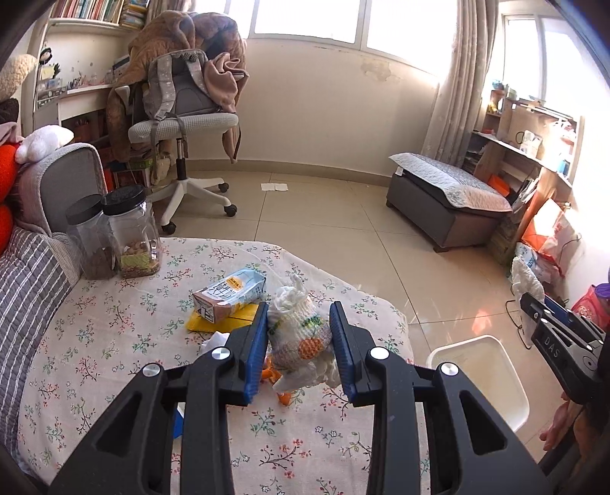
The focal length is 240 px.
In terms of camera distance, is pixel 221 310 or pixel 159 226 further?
pixel 159 226

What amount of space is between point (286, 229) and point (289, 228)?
0.058 ft

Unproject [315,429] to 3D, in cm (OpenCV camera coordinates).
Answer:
(1.7, 21.1, 22.2)

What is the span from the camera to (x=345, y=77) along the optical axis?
1301mm

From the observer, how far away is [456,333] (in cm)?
66.9

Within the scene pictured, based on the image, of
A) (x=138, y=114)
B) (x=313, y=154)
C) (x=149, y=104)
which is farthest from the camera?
(x=313, y=154)

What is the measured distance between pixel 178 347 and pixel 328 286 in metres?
0.30

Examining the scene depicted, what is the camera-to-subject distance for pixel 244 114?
1.45m

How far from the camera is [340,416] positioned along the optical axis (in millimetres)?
235

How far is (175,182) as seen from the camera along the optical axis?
1.05 metres

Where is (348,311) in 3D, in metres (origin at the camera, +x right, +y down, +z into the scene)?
(0.081, 0.100, 0.388)

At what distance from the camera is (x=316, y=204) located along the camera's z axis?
4.369ft

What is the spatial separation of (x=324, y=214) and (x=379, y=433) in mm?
1231

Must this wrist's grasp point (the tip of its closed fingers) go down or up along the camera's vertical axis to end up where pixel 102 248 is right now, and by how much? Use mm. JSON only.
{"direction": "up", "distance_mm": 42}

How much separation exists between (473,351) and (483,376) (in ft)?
0.26

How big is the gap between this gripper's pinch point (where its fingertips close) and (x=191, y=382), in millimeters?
79

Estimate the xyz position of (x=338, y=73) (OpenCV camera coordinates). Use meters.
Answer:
(0.263, -1.257, 1.281)

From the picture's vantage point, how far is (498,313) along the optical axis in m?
0.74

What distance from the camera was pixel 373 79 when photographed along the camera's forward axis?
4.256 ft

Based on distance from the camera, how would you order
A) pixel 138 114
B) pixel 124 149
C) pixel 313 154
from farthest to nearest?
pixel 313 154
pixel 124 149
pixel 138 114

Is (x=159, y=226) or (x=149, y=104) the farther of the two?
(x=159, y=226)

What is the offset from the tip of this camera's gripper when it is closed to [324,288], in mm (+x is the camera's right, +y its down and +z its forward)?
(47, 36, 323)

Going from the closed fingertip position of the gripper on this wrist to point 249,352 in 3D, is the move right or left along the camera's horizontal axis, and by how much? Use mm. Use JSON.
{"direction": "left", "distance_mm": 18}

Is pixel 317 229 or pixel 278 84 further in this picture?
pixel 278 84

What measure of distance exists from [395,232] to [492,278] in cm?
62.8

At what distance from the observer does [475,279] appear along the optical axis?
92.4 cm

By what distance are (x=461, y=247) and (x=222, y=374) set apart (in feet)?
4.80
